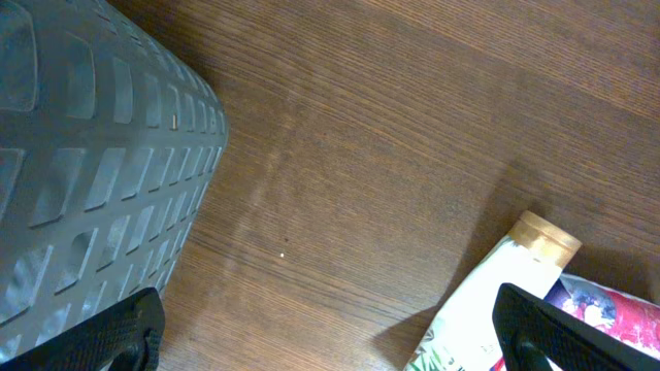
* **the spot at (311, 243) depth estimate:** 0.319 metres
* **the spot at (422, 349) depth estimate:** 0.307 metres
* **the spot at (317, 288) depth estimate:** 0.324 metres
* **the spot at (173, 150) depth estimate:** 0.178 metres
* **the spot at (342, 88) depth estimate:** 0.302 metres
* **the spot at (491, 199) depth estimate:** 0.305 metres
